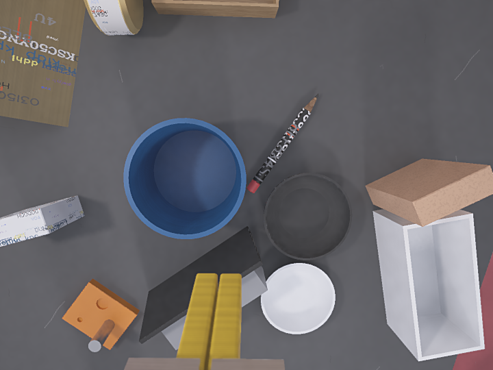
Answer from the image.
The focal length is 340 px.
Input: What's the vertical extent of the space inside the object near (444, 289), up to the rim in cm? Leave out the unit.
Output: 7
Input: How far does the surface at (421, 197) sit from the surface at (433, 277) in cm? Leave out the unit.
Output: 17
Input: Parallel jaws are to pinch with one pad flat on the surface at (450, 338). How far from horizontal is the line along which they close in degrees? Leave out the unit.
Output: 0
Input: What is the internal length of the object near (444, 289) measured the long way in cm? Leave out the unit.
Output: 14
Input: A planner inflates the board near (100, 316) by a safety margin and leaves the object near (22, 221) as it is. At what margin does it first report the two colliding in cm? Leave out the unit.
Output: 7
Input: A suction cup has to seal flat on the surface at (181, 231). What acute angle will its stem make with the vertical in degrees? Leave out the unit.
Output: 88
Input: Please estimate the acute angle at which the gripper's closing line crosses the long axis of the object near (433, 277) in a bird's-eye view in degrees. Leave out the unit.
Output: 80
